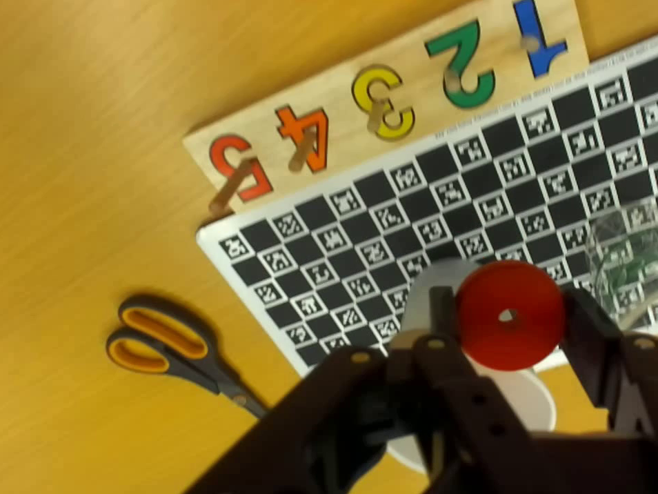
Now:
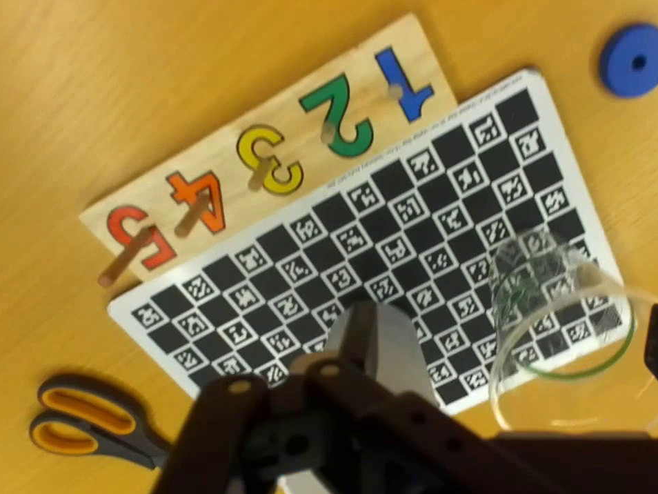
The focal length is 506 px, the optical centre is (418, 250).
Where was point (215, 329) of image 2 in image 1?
[298, 267]
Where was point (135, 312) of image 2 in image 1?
[222, 242]
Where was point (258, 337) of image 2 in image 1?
[339, 280]
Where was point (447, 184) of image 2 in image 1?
[560, 146]
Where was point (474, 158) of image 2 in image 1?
[594, 122]
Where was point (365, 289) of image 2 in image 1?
[454, 244]
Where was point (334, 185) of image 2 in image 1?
[442, 135]
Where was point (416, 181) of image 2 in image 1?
[528, 140]
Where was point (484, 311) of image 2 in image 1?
[571, 278]
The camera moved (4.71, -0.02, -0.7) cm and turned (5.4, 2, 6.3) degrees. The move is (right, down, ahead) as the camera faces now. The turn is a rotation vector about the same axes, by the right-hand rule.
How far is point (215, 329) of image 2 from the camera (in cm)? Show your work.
Match in image 1: (298, 267)
Lens distortion: small
Without the rotation = (298, 267) rotated by (-5.4, -2, -6.3) degrees = (283, 330)
Shift in x = 283 - 215 = 68 px
Pixels from centre = 283 - 418 = -135 px
Depth = (focal length * move right - pixels from centre * move ahead) / shift = (506 * 4.71 - (-135) * (-0.7)) / 68 = (2383.26 - 94.5) / 68 = 2288.76 / 68 = 33.7 cm
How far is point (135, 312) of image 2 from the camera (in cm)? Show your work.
Match in image 1: (222, 242)
Lens distortion: small
Without the rotation = (222, 242) rotated by (-5.4, -2, -6.3) degrees = (203, 313)
Shift in x = 203 - 135 = 68 px
Pixels from centre = 203 - 418 = -215 px
Depth = (focal length * move right - pixels from centre * move ahead) / shift = (506 * 4.71 - (-215) * (-0.7)) / 68 = (2383.26 - 150.5) / 68 = 2232.76 / 68 = 32.8 cm
